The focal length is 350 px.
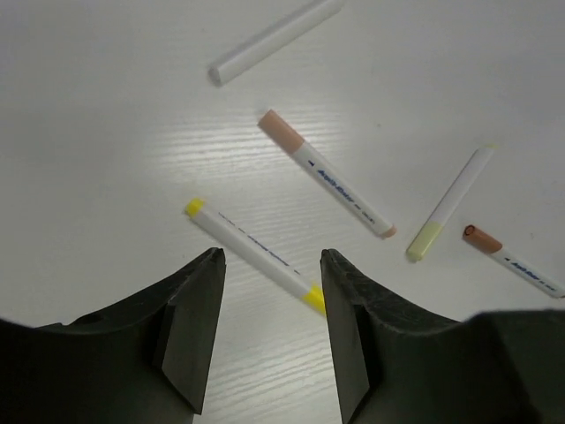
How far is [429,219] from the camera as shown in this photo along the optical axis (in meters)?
0.26

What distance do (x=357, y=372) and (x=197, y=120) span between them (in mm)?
177

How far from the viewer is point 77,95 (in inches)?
7.43

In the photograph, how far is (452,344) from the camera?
40 millimetres

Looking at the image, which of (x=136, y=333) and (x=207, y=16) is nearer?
(x=136, y=333)

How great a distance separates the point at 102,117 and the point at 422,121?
22.4 cm

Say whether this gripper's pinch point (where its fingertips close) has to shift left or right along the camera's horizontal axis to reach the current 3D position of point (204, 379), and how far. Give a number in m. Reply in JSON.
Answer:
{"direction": "left", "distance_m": 0.021}

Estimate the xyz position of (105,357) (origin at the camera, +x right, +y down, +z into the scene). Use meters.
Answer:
(-0.028, 0.022, 0.053)

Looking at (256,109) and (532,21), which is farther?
(532,21)

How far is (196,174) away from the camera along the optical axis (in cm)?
20.7

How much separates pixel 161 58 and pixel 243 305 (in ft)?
0.51

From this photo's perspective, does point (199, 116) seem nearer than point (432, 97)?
Yes

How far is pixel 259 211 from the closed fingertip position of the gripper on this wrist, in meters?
0.07

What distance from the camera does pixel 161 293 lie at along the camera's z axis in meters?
0.09

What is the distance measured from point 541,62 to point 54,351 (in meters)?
0.42

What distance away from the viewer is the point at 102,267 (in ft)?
0.61

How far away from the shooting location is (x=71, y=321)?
18.0cm

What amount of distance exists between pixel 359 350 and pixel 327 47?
228 mm

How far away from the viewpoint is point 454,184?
10.79 inches

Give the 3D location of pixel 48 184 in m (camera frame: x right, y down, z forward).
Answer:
(-0.125, -0.017, 0.181)

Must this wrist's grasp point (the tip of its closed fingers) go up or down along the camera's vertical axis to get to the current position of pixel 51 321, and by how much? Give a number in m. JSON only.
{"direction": "down", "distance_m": 0.038}

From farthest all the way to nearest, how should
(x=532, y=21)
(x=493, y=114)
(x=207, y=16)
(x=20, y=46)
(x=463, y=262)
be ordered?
(x=532, y=21)
(x=493, y=114)
(x=463, y=262)
(x=207, y=16)
(x=20, y=46)

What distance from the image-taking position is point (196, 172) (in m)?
0.21

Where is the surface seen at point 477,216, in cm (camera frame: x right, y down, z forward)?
(15.7, 0.0, 28.1)

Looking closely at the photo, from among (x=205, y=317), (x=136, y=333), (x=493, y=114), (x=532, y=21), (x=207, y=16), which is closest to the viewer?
(x=136, y=333)

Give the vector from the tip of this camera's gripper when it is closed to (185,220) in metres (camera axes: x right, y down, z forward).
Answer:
(-0.052, -0.014, 0.054)

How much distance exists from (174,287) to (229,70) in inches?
6.36
